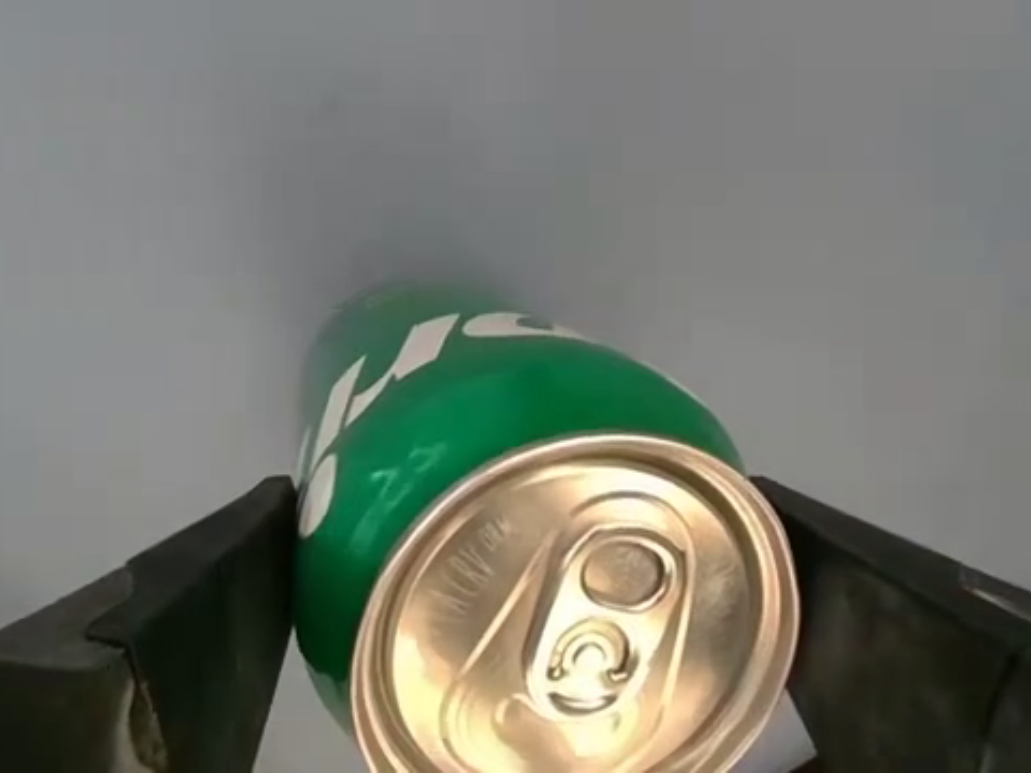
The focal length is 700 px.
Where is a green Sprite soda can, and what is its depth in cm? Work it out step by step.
Location: (548, 604)
Edge pixels: (301, 529), (780, 529)
Size in the image = 780 - 301 = 479 px
Real size ≈ 5.8 cm
Depth = focal length · real size / size in the image = 700 · 5.8 / 479 = 8.5 cm
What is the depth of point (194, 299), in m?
0.184
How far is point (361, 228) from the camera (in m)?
0.178
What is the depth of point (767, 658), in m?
0.085
